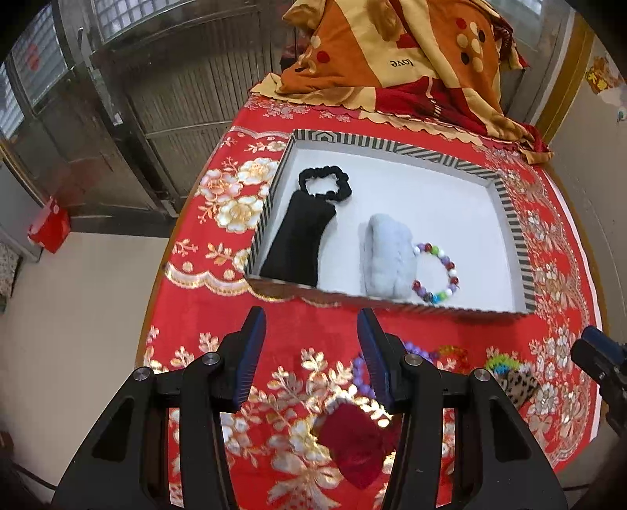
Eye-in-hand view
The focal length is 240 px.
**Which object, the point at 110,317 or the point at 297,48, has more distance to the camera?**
the point at 110,317

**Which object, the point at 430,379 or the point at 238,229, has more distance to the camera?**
the point at 238,229

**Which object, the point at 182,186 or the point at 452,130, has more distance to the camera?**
the point at 182,186

